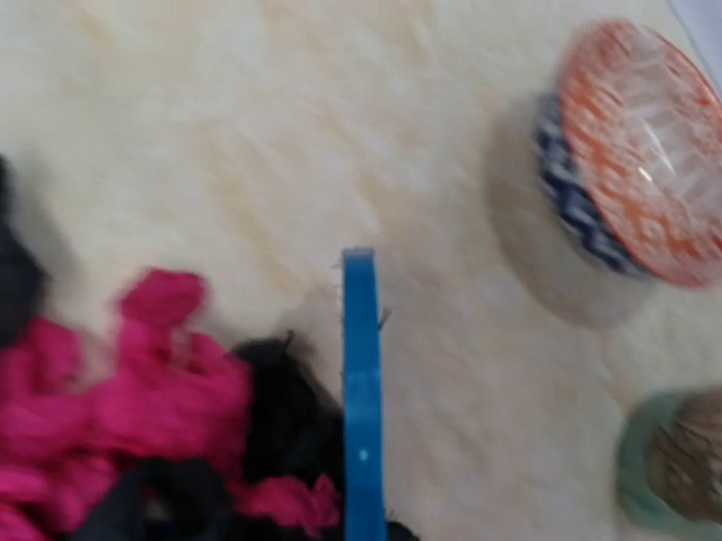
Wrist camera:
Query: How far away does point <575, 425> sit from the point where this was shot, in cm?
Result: 24.2
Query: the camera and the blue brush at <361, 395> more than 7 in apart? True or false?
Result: False
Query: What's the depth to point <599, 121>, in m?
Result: 0.263
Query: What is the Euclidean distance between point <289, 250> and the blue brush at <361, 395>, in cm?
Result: 10.3
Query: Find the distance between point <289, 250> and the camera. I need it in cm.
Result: 20.8
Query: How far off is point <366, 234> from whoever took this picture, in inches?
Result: 8.7
